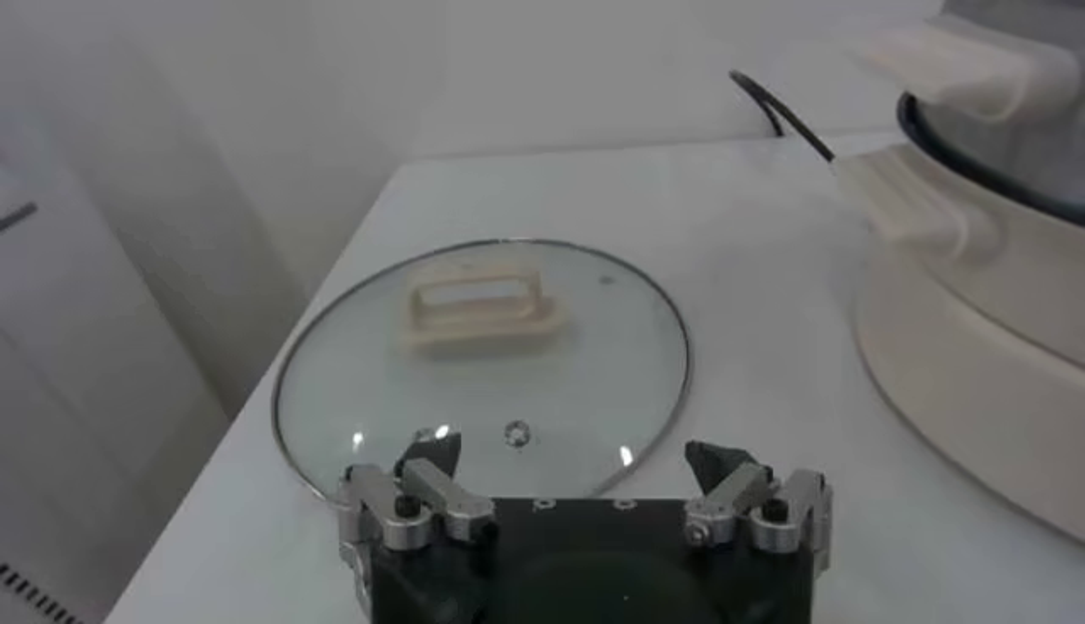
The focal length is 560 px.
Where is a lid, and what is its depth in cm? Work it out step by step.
Location: (511, 343)
Edge pixels: (279, 372), (688, 366)
Apparent size = sqrt((688 - 279)^2 + (372 - 366)^2) = 409 px
True size ≈ 27.5 cm
Distance = focal length * true size / apparent size = 560 * 27.5 / 409 = 37.7 cm
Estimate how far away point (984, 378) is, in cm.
25.7
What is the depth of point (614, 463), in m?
0.303
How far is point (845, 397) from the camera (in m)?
0.333
